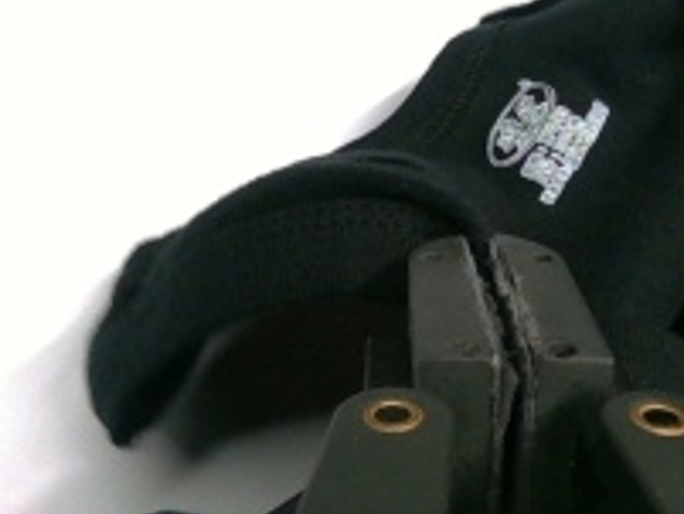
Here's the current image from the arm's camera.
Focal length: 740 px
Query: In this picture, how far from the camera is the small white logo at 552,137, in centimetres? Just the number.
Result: 17.1
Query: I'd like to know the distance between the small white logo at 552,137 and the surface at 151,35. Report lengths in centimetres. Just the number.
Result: 13.8
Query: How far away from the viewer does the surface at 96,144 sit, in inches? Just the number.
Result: 8.5
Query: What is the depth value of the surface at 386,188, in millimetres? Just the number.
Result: 118
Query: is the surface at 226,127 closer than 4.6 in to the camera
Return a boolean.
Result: false
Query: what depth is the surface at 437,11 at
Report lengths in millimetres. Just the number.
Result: 268
